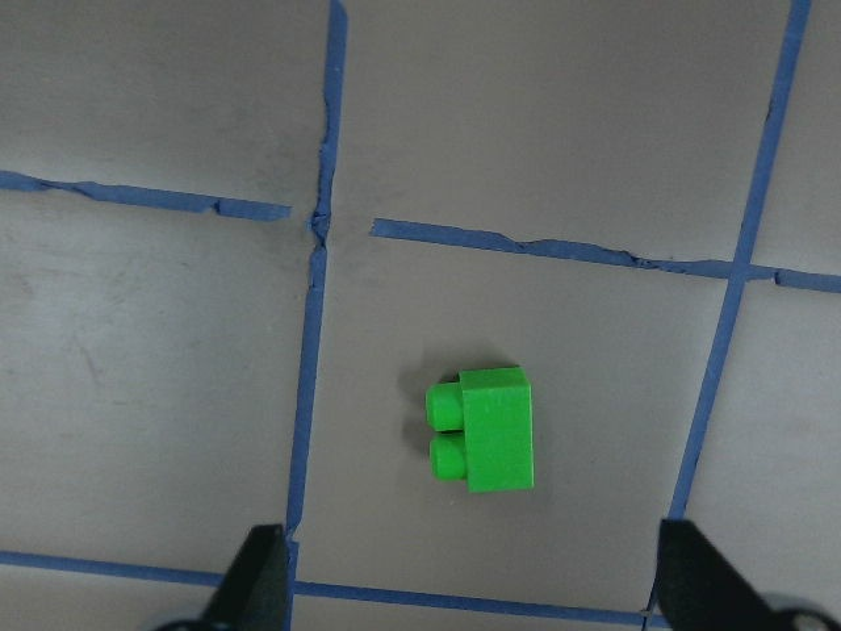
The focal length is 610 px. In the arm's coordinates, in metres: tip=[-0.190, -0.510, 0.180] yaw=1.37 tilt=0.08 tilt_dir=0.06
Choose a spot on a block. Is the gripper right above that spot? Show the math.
Block: at (480, 413)
Going straight down, the gripper lands at: (436, 347)
Error right in the image ≈ 0.022 m
Error up in the image ≈ -0.030 m
Image right, in the arm's axes = (cos(yaw), sin(yaw)) = (cos(1.37), sin(1.37)) = (0.199, 0.980)
Image up, in the arm's axes = (-sin(yaw), cos(yaw)) = (-0.980, 0.199)
Move = error right × image right + error up × image up = 0.022 × (0.199, 0.980) + (-0.030) × (-0.980, 0.199) = (0.034, 0.016) m
New position = tip + move = (-0.190, -0.510) + (0.034, 0.016) = (-0.156, -0.494) m
Length of the move = √(0.034² + 0.016²) = 0.038 m
Lined up (within 0.02 m)? 0.038 ≥ 0.02, so no
